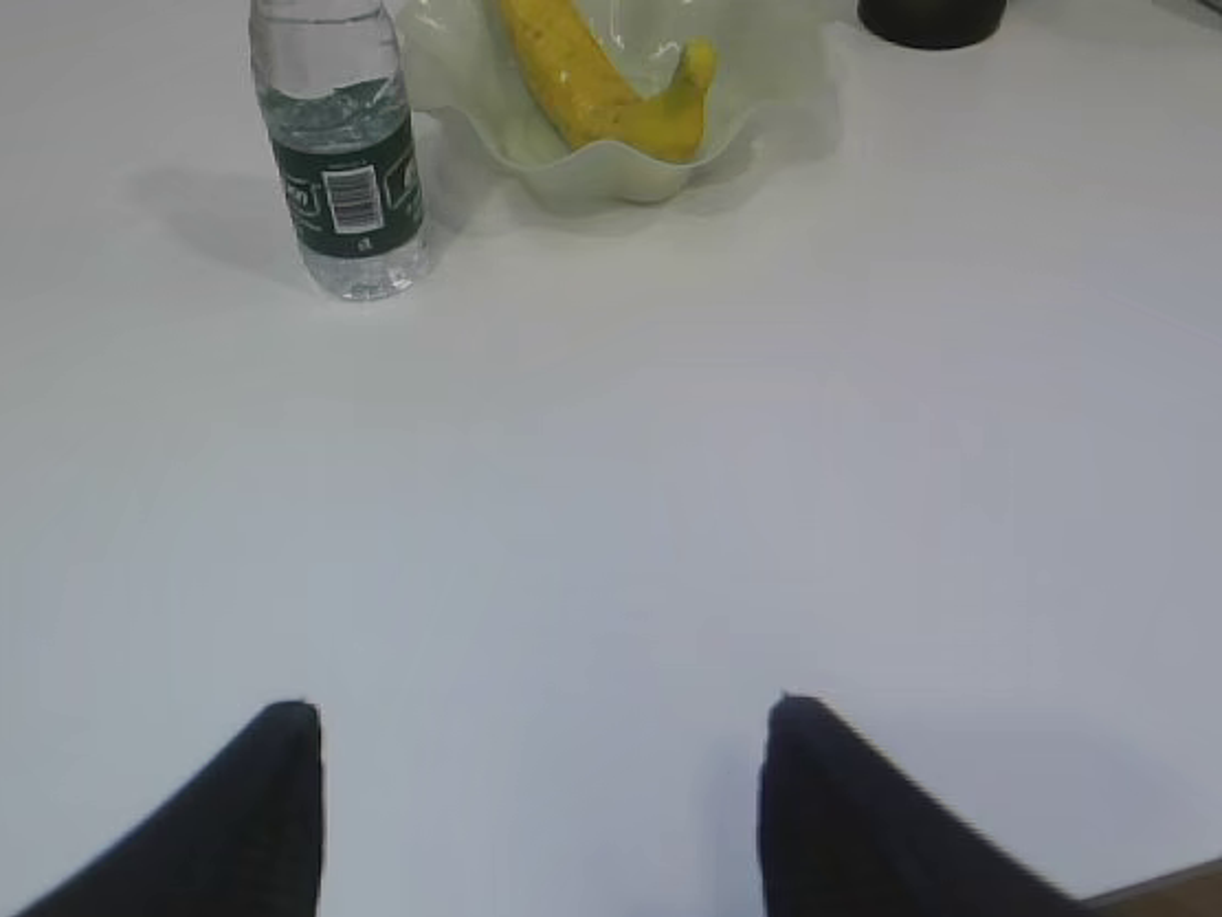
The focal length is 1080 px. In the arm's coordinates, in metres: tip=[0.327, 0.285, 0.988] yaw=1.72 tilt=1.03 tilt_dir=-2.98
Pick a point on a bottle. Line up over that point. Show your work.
Bottle: at (326, 56)
Spot straight below the gripper: below the picture
Offset right in the picture ≈ -0.080 m
Offset up in the picture ≈ 0.324 m
Picture right, in the arm's axes = (cos(yaw), sin(yaw)) = (cos(1.72), sin(1.72)) = (-0.149, 0.989)
Picture up, in the arm's axes = (-sin(yaw), cos(yaw)) = (-0.989, -0.149)
Move = offset right × picture right + offset up × picture up = -0.080 × (-0.149, 0.989) + 0.324 × (-0.989, -0.149) = (-0.309, -0.127) m
Goal = tip + move = (0.327, 0.285) + (-0.309, -0.127) = (0.018, 0.158) m
Length of the move = √((-0.309)² + (-0.127)²) = 0.334 m
Lined up before the move (within 0.02 m)? 0.334 ≥ 0.02, so no
